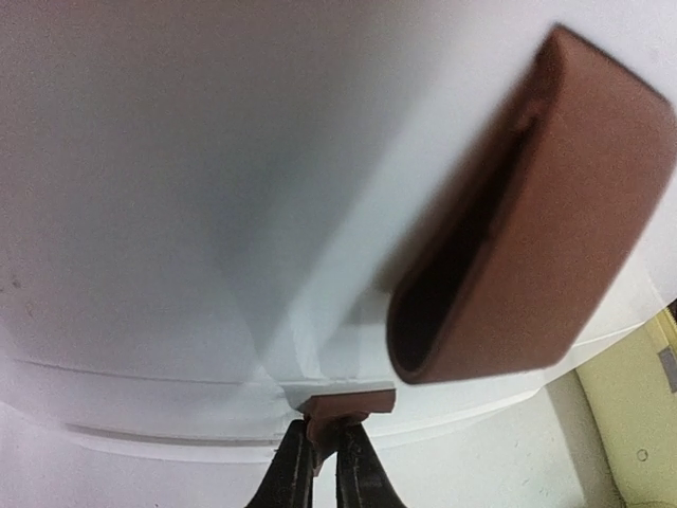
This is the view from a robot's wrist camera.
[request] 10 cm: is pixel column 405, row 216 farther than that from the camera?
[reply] Nope
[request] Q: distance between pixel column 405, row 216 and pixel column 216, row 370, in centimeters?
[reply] Roughly 4.7 cm
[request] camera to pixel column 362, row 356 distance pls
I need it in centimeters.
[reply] Roughly 6.6 cm
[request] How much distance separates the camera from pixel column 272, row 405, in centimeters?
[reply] Roughly 8.2 cm
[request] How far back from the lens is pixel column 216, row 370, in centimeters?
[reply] Roughly 6.5 cm
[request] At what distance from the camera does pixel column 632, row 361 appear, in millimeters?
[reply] Roughly 187 mm
